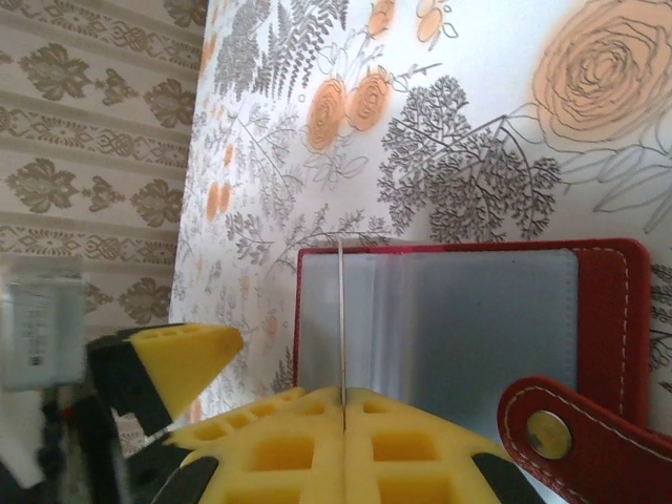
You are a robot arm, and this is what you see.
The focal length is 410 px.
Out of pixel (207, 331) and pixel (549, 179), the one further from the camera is pixel (207, 331).
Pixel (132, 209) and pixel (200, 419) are thirty-three centimetres apart.
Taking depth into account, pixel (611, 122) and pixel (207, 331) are twenty-two centimetres apart.
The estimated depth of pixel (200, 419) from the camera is thirty-seven centimetres.
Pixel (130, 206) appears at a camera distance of fifty-seven centimetres.
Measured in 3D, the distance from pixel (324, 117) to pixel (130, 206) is forty-four centimetres.
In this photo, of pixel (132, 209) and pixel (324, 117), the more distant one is pixel (132, 209).
